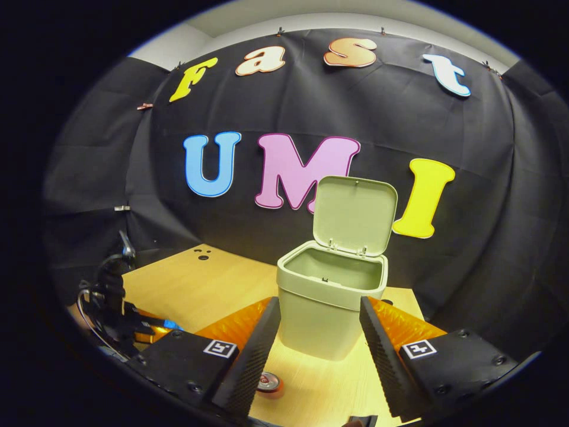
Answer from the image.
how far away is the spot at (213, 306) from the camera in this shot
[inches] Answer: 20.9 in or so.
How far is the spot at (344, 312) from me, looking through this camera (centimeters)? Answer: That's 26.1 cm.
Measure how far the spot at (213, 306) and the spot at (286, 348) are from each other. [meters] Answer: Around 0.289 m.
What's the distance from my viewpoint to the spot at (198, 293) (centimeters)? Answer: I'd say 58.9 cm.
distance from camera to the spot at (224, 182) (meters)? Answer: It's about 0.740 m away.
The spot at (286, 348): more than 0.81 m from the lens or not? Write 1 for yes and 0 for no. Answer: 0
